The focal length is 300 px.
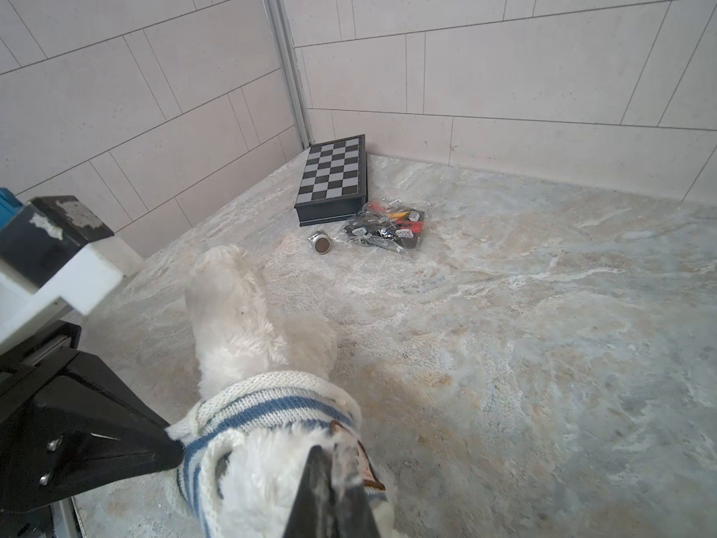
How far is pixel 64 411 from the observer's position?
12.5 cm

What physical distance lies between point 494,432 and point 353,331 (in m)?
0.168

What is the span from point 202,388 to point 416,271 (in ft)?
0.998

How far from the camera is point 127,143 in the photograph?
1.775 feet

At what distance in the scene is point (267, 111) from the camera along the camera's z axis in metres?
0.746

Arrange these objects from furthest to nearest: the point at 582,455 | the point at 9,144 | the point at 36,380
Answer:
the point at 9,144
the point at 582,455
the point at 36,380

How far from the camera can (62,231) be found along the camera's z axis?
0.114 metres

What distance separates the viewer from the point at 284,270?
46.6 centimetres

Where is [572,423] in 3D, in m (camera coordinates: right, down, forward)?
(0.179, 0.123, 0.272)

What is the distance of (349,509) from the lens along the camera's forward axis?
0.221 ft

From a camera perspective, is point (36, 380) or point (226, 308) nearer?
point (36, 380)

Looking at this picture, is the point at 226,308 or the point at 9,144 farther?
the point at 9,144

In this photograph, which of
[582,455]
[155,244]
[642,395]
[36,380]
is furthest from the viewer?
[155,244]

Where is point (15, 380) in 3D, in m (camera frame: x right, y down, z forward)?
(-0.160, 0.048, 0.121)

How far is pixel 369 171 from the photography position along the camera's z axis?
2.137 ft

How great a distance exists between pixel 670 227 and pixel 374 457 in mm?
442

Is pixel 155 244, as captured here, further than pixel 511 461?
Yes

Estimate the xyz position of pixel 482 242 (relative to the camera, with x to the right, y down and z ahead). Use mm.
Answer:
(168, -32, 447)

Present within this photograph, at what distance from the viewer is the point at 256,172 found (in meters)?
0.767

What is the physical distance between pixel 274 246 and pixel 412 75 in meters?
0.394

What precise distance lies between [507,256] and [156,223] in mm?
660

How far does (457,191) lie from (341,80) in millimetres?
368

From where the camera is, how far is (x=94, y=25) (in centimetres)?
47.1
